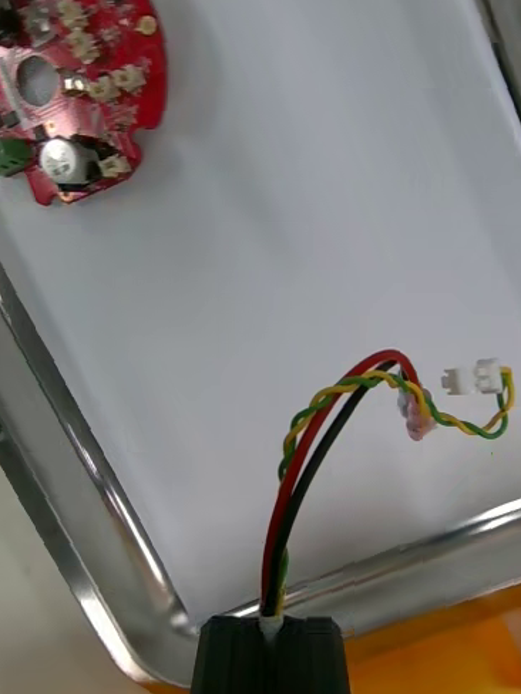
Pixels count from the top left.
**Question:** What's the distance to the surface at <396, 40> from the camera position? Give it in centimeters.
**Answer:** Approximately 20.7 centimeters

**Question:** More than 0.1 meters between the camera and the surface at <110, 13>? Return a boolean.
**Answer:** True

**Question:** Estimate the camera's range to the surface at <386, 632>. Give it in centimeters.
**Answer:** Approximately 22.2 centimeters

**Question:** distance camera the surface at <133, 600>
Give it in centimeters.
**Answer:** Approximately 24.4 centimeters

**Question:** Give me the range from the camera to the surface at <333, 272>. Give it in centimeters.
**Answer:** Approximately 22.5 centimeters

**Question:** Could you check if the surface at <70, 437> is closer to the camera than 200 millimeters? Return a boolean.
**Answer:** False

